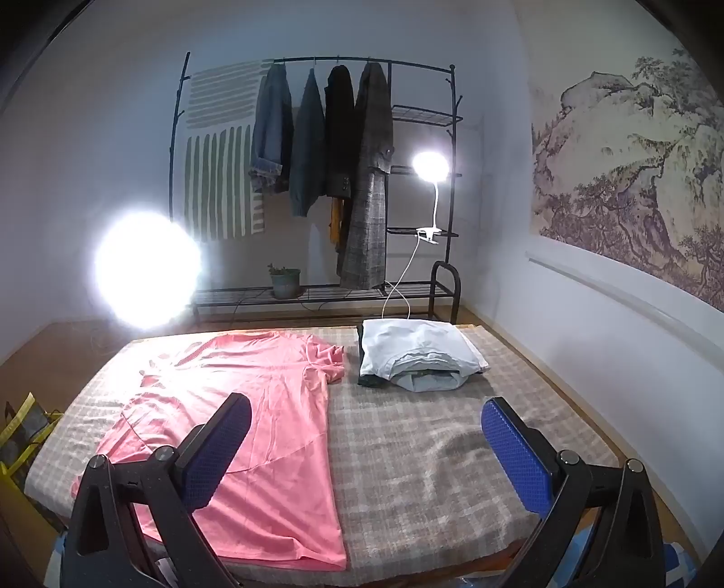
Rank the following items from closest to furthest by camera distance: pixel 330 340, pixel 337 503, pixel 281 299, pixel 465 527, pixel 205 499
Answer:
pixel 205 499
pixel 465 527
pixel 337 503
pixel 330 340
pixel 281 299

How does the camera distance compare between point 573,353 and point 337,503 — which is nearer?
point 337,503

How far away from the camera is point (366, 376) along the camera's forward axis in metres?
0.562

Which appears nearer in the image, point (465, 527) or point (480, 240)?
point (465, 527)

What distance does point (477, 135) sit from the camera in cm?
146.0

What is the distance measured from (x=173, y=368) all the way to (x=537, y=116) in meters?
1.753

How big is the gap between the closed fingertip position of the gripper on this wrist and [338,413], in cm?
38.4

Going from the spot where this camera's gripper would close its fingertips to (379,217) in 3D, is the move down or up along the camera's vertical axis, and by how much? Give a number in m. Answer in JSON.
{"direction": "up", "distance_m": 0.439}

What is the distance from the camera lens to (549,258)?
1.059 m

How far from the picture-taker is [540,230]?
3.587 ft

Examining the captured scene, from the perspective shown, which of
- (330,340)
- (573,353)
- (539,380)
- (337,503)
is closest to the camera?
(337,503)

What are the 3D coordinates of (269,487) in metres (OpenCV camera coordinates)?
(-0.130, 0.242, 0.314)

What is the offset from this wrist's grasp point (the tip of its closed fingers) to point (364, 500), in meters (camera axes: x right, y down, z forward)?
(-0.001, 0.215, 0.183)

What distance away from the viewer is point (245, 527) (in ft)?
0.802

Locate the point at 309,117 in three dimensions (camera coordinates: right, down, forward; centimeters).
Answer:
(-21.0, -75.1, 86.1)

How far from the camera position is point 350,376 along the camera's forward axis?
1.929ft

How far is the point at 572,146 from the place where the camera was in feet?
2.495

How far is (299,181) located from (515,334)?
1318 mm

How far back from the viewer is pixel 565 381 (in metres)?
0.969

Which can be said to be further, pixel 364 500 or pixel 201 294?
pixel 201 294

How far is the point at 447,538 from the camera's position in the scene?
0.239 metres

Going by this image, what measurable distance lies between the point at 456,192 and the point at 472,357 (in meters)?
1.403

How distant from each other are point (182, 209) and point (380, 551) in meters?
1.466

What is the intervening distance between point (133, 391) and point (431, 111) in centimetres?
150.9

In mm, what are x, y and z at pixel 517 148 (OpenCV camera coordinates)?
(826, -886, 1132)

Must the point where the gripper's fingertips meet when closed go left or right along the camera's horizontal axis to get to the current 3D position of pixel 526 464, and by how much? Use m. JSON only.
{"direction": "right", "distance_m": 0.053}

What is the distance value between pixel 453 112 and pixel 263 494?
1.584 metres
